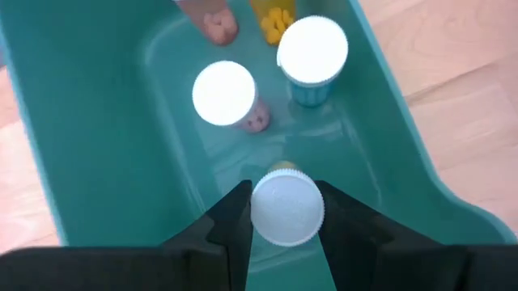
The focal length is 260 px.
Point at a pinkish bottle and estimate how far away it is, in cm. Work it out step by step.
Pixel: (227, 96)
Edge pixels: (210, 65), (241, 127)
Apparent size = sqrt((241 - 210)^2 + (127 - 65)^2) = 69 px
Real size ≈ 2.8 cm
Depth = focal length * real size / apparent size = 260 * 2.8 / 69 = 10.6 cm
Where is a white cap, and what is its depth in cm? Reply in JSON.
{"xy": [287, 209], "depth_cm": 9.1}
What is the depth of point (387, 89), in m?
0.109
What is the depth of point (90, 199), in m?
0.113
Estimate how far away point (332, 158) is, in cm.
15.7
